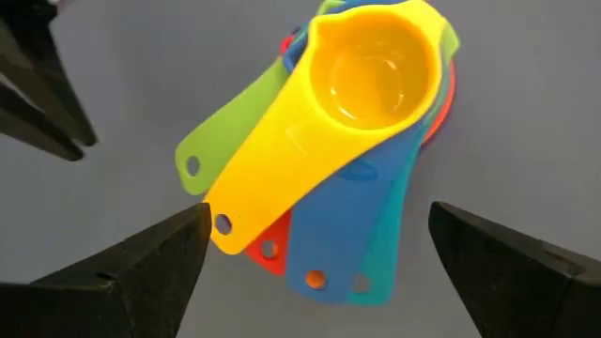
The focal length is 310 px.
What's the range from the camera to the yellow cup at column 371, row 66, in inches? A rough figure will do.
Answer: I'd estimate 5 in.
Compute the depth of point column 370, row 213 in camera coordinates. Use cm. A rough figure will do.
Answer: Looks like 13 cm.
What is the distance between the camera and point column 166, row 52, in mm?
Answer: I'd say 261 mm.
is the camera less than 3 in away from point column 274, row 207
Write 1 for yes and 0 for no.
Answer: 0
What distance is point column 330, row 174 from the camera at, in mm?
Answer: Its depth is about 128 mm.
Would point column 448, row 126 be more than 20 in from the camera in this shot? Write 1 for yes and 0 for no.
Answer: 0
